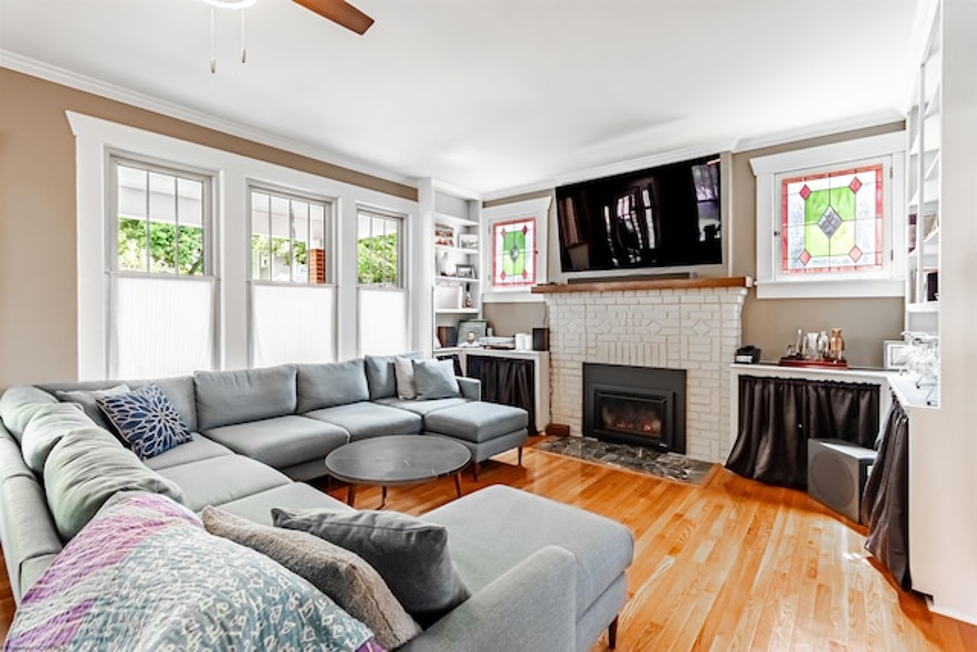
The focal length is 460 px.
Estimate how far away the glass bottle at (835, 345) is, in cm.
340.4
